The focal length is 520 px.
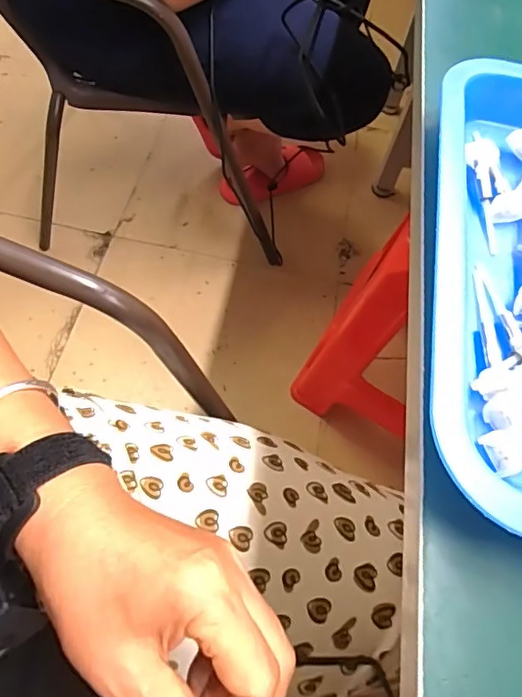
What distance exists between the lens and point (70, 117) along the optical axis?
128.1 cm

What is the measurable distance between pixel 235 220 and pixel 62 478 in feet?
3.16

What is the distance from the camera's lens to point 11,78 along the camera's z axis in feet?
4.39

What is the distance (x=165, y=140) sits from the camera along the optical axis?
4.137 ft

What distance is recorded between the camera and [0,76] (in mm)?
1355

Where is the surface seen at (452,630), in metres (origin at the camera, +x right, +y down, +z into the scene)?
(0.067, 0.095, 0.208)

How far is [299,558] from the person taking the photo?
42.2cm

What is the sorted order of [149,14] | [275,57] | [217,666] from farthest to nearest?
[275,57], [149,14], [217,666]

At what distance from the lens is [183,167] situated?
1237 mm

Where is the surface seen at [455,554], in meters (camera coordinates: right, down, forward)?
(0.073, 0.074, 0.217)

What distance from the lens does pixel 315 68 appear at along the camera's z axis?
2.213ft

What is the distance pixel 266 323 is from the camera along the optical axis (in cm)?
107.1

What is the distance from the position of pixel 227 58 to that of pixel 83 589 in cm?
71.9

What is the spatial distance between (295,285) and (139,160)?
540 mm

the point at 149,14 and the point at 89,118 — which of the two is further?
the point at 89,118

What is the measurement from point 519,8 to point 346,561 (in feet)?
1.47

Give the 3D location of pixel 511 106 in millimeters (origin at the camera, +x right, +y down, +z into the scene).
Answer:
(155, -151, 302)

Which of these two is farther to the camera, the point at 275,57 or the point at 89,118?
the point at 89,118

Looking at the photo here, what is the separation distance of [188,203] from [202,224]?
2.94 inches

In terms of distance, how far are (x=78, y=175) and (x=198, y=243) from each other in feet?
1.21

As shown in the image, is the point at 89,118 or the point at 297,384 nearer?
the point at 297,384

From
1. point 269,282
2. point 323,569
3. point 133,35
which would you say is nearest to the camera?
point 323,569

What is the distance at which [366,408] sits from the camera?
0.87m
